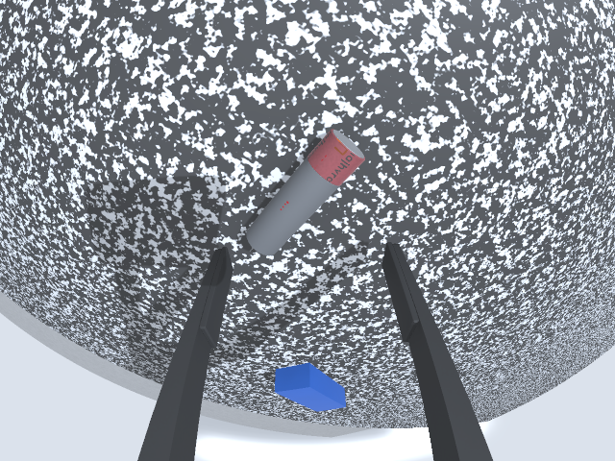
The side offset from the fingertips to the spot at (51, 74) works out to 3.9 inches left.
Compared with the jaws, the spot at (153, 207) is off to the left.
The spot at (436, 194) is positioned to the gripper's right.
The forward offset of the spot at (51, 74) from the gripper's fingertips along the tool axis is 0.4 inches.
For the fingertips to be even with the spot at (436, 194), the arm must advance 0.4 inches.
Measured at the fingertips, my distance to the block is 5.0 inches.
